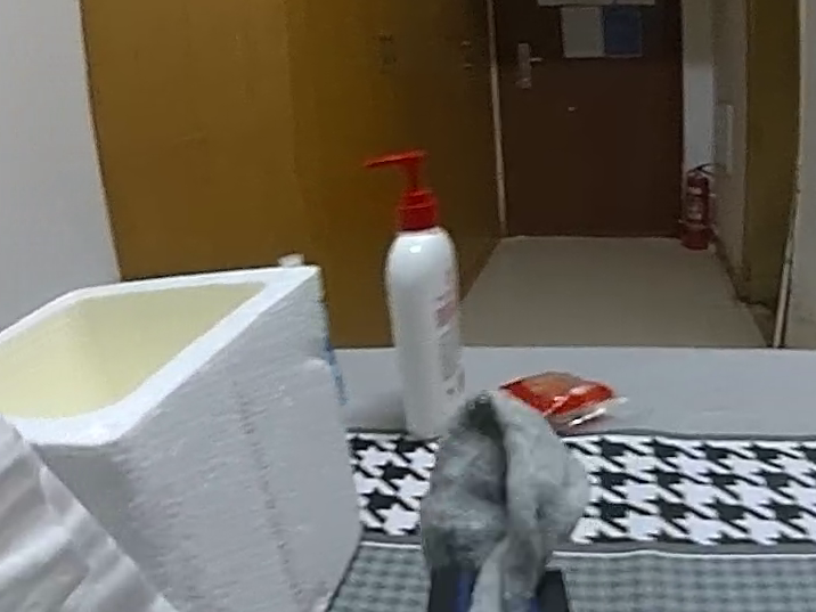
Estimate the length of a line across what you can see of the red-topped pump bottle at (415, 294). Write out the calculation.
Real size ≈ 5.1 cm
Opposite edges: (386, 298), (458, 289)
Apparent size = sqrt((458 - 386)^2 + (298 - 289)^2) = 73 px
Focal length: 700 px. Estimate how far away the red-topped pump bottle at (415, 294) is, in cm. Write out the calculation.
Distance = focal length * real size / apparent size = 700 * 5.1 / 73 = 48.9 cm
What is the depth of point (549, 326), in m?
2.79
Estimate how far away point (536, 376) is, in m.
0.55
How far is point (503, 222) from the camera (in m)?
4.00
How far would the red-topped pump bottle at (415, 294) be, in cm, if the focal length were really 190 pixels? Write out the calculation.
Distance = focal length * real size / apparent size = 190 * 5.1 / 73 = 13.3 cm
